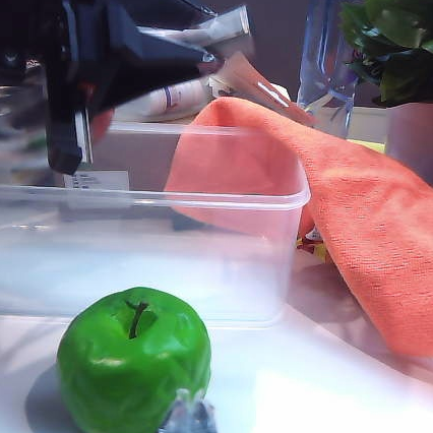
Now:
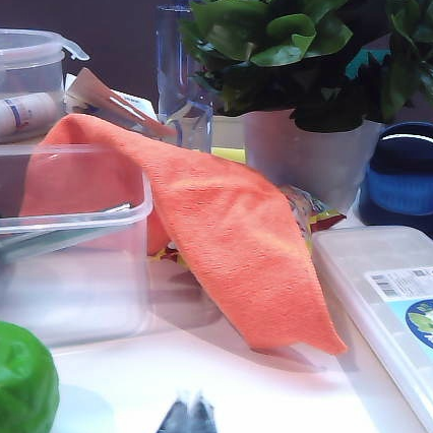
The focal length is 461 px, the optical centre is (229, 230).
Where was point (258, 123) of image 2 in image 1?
[410, 116]
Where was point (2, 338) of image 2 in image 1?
[168, 309]
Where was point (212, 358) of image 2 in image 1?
[350, 357]
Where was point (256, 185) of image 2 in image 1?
[412, 181]
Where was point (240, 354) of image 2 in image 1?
[380, 357]
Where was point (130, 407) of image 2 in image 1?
[269, 393]
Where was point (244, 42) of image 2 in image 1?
[414, 28]
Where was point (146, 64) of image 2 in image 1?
[282, 51]
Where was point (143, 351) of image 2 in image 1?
[279, 339]
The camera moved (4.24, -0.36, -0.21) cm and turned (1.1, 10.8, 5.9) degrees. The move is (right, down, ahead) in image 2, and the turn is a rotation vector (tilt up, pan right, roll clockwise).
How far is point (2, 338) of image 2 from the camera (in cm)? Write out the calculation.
Same point in image 1: (168, 309)
Lens distortion: small
With the camera's turn undone = (168, 309) rotated by (-1.1, -10.8, -5.9) degrees = (85, 332)
Parallax in x = 85 − 2 = 83 px
Pixels from centre = 85 − 229 = -144 px
Depth = (focal length × move right − pixels from centre × move ahead) ÷ parallax = (461 × 4.24 − (-144) × (-0.21)) ÷ 83 = (1954.64 − 30.24) ÷ 83 = 1924.4 ÷ 83 = 23.2 cm
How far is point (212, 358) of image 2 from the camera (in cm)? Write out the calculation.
Same point in image 1: (350, 357)
Lens distortion: small
With the camera's turn undone = (350, 357) rotated by (-1.1, -10.8, -5.9) degrees = (273, 354)
Parallax in x = 273 − 212 = 61 px
Pixels from centre = 273 − 229 = 44 px
Depth = (focal length × move right − pixels from centre × move ahead) ÷ parallax = (461 × 4.24 − 44 × (-0.21)) ÷ 61 = (1954.64 − (-9.24)) ÷ 61 = 1963.88 ÷ 61 = 32.2 cm
